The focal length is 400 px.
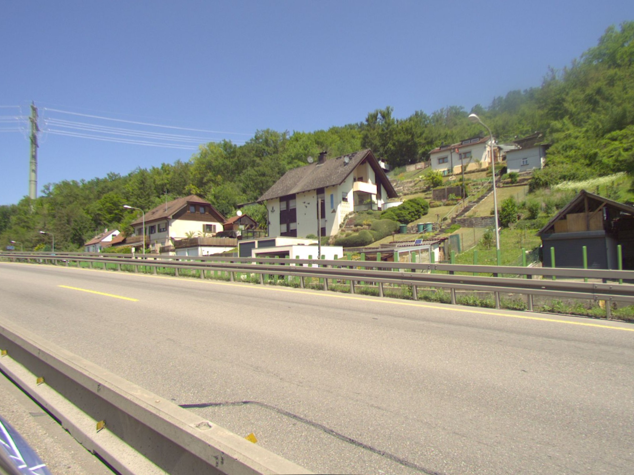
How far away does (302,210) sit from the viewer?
47.3m

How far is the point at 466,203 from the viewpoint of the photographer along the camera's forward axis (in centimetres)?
4763

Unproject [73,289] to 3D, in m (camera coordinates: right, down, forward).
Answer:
(-8.05, 1.69, 13.09)

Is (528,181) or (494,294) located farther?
(528,181)

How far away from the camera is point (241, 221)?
6234cm

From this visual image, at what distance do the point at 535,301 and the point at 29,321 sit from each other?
11228 millimetres

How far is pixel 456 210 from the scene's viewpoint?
144 ft

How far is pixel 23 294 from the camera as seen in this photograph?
39.7 ft

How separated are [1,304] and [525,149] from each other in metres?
57.1

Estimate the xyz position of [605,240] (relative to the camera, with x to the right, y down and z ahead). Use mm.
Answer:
(14872, 138, 20344)

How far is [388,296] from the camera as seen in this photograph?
10.6 m

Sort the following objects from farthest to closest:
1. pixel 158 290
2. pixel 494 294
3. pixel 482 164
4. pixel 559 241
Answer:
1. pixel 482 164
2. pixel 559 241
3. pixel 158 290
4. pixel 494 294

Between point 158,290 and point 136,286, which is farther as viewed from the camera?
point 136,286

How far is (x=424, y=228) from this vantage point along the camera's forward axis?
4069 cm

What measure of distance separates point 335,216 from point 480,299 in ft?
112

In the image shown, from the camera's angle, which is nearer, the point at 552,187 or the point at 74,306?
the point at 74,306

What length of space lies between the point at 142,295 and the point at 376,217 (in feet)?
111

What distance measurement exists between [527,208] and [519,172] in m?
18.8

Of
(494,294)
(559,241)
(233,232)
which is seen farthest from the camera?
(233,232)

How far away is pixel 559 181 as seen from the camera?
41.9m

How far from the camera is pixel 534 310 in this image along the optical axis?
8.18 m

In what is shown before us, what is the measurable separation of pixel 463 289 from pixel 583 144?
1766 inches

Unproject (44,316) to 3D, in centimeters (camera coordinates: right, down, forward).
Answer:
(-577, 162, 840)
